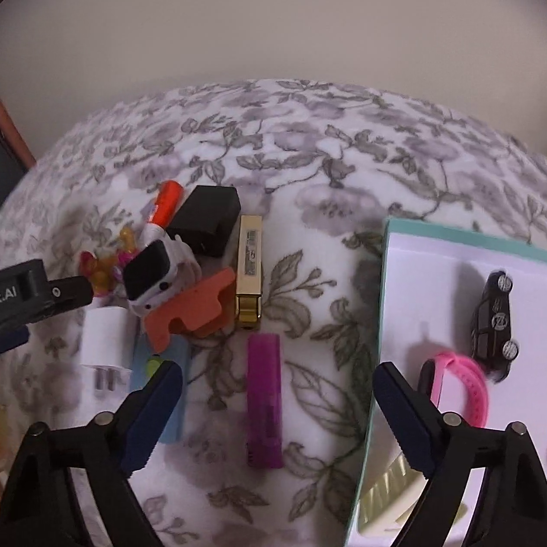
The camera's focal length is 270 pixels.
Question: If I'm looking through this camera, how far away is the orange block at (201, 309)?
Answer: 6.3 in.

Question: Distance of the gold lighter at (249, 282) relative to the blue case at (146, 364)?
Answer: 3.3 in.

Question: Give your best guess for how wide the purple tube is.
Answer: 0.8 in.

